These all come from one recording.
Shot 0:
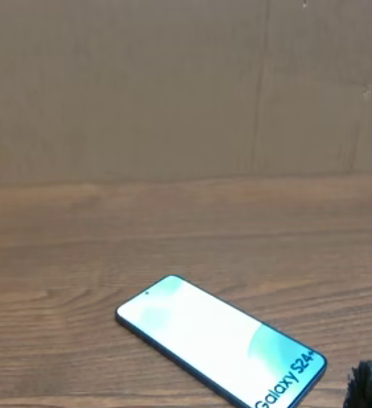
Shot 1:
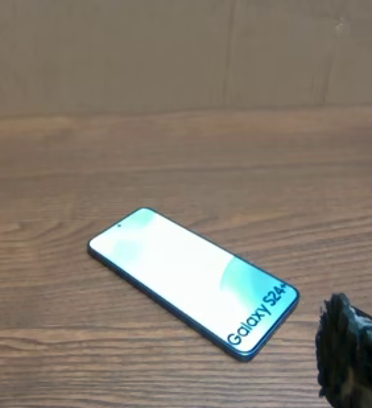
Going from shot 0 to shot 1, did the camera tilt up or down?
down
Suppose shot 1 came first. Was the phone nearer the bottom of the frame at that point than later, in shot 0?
no
